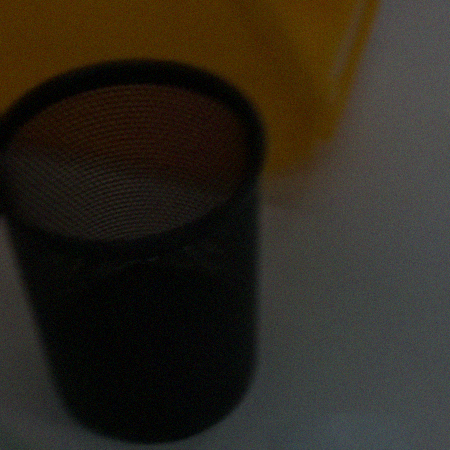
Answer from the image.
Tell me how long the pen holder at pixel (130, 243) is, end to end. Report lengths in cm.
12.8 cm
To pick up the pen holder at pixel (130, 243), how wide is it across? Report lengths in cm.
7.4 cm
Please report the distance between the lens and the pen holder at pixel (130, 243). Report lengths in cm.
21.2 cm
